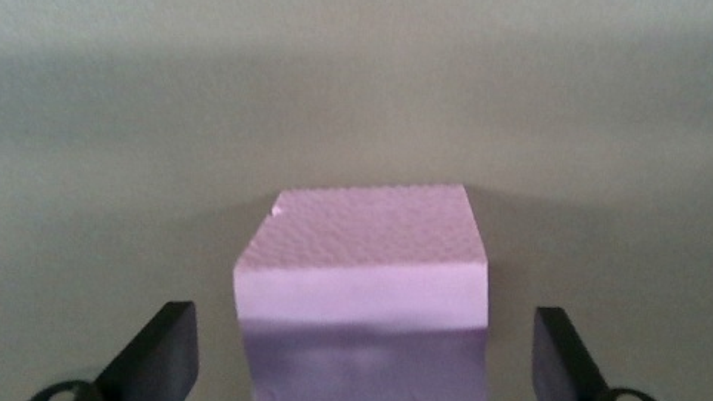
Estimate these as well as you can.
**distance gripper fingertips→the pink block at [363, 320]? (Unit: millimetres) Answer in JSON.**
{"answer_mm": 40}

